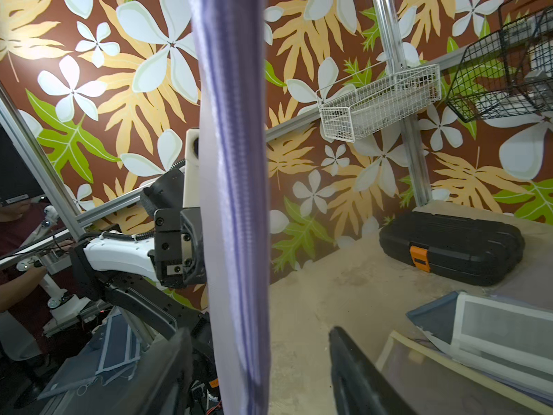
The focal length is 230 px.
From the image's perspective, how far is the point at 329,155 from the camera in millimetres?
755

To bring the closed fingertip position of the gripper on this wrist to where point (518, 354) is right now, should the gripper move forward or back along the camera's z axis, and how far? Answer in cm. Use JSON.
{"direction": "forward", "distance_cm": 24.4}

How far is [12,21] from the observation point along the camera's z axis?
0.48 m

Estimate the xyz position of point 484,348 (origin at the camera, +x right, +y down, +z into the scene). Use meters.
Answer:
(0.297, 0.190, 0.361)

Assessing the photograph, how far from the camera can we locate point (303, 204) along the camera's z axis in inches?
30.26

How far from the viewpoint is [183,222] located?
20.8 centimetres

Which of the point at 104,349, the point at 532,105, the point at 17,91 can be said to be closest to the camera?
the point at 532,105

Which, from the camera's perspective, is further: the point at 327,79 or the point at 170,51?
the point at 327,79

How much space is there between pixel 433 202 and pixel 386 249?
1.040ft

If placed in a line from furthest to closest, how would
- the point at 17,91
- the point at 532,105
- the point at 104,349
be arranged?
the point at 104,349, the point at 17,91, the point at 532,105

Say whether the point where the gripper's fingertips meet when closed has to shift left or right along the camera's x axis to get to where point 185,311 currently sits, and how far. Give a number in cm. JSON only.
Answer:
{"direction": "left", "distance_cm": 17.1}

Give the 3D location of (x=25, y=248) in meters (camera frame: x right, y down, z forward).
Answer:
(-0.756, 0.115, 0.642)

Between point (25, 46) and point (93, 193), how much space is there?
0.34 meters

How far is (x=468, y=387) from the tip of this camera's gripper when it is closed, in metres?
0.42

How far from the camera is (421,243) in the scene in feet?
1.79

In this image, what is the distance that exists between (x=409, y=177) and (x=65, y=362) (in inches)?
51.78

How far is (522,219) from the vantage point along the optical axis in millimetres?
598

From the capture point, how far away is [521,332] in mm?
355

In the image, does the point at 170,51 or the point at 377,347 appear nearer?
the point at 377,347

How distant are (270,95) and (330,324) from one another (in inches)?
22.53

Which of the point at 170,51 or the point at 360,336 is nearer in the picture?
the point at 360,336

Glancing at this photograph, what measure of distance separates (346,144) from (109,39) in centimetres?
69.7

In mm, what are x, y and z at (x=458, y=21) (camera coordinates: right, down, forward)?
(408, -392, 560)

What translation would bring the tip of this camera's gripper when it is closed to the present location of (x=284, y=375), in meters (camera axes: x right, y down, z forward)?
(0.021, 0.256, 0.363)

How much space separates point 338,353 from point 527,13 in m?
0.68

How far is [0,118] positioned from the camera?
19.04 inches

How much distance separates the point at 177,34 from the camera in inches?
22.41
